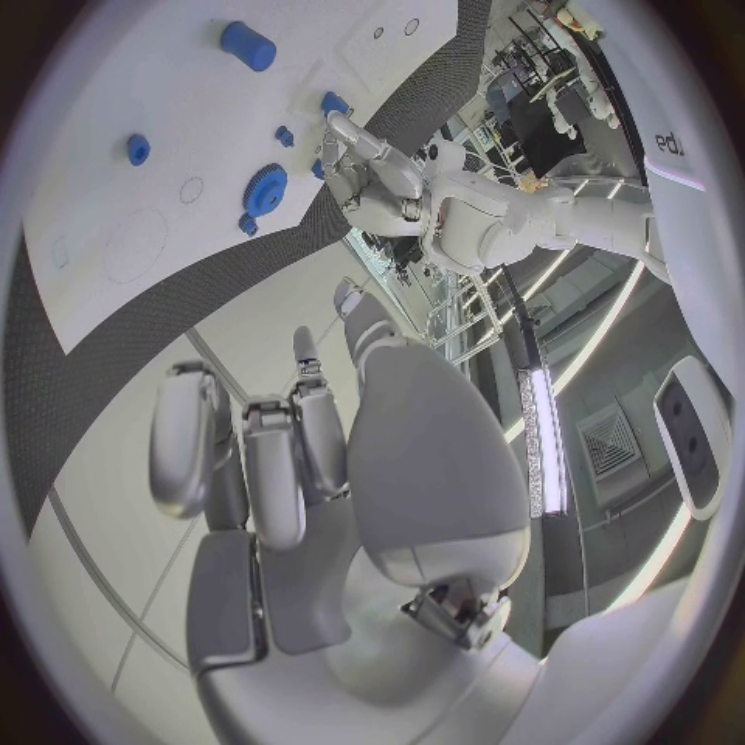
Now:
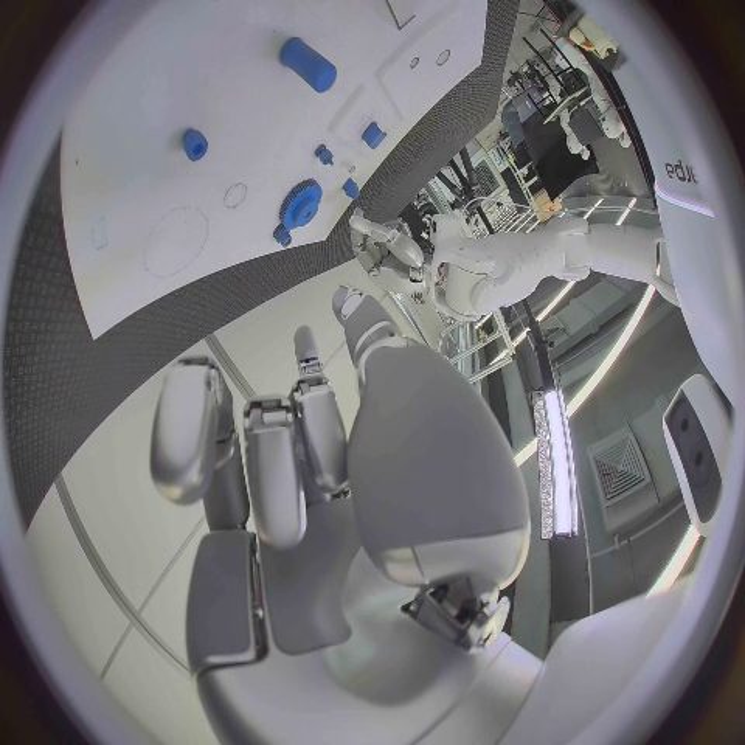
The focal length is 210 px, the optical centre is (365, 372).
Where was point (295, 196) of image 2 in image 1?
[257, 182]
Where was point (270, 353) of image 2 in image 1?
[254, 344]
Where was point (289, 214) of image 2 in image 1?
[253, 202]
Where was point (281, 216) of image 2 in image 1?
[245, 205]
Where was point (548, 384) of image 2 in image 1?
[535, 362]
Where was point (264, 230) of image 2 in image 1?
[228, 221]
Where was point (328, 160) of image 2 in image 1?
[289, 142]
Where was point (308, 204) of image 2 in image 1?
[272, 189]
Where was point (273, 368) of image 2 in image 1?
[258, 359]
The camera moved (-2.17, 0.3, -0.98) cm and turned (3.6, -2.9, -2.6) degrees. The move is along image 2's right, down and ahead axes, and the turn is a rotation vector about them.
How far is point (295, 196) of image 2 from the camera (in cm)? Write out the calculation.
In image 1: (257, 182)
Lens distortion: too large to triangulate
Depth by eye ≈ 20.6 cm
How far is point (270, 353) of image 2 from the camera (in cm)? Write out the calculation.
In image 1: (254, 344)
Lens distortion: too large to triangulate
Depth by eye ≈ 109.2 cm
